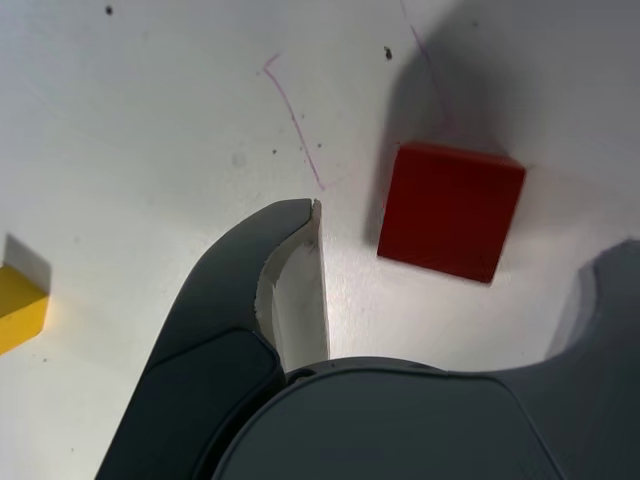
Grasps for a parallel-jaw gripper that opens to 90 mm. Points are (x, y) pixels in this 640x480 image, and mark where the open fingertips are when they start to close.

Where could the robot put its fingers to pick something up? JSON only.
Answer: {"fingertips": [[368, 186], [535, 221]]}

